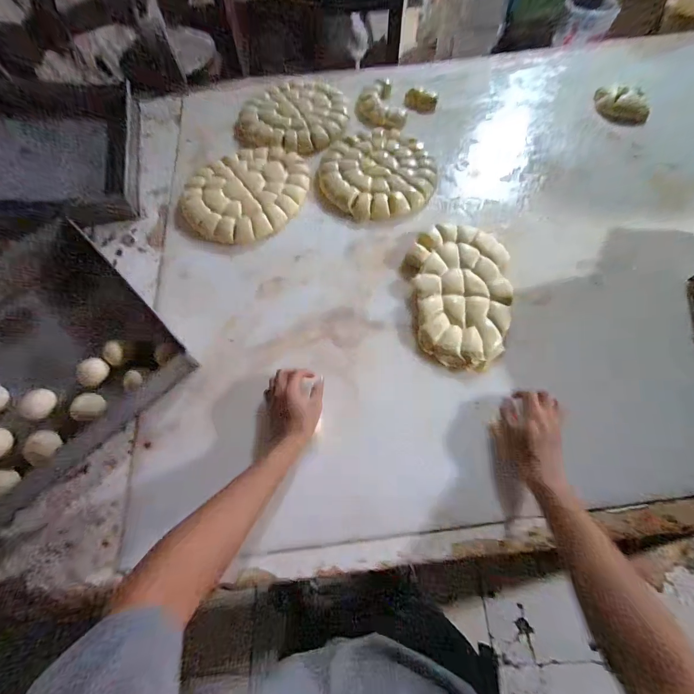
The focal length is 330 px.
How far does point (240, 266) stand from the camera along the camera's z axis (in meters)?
0.667

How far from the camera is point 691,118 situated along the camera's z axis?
33.91 inches

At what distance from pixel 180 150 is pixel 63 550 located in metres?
0.835

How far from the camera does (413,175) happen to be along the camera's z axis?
0.733m

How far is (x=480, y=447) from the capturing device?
0.517m

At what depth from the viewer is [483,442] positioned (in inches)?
20.36

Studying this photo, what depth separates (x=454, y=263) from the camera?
0.638 m

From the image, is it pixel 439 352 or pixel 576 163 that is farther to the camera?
pixel 576 163

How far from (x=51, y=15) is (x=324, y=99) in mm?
733

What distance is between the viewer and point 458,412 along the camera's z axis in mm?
548

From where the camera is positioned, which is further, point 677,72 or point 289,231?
point 677,72

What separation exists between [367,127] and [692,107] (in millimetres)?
845

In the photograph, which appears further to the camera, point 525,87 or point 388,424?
point 525,87

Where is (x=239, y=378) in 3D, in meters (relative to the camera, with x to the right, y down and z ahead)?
(-0.191, 0.056, 0.587)

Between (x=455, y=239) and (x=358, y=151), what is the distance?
312mm

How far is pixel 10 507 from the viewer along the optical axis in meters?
0.484

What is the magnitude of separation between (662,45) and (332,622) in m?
1.505

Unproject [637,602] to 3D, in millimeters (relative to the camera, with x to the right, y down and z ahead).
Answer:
(301, 264, 344)

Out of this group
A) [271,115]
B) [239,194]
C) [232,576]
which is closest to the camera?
[232,576]

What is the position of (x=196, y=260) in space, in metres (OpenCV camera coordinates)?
(-0.302, -0.173, 0.665)

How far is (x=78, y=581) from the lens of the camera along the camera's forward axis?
459mm

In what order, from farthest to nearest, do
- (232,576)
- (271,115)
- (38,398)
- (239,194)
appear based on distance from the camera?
(271,115), (239,194), (38,398), (232,576)

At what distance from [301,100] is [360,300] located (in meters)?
0.594
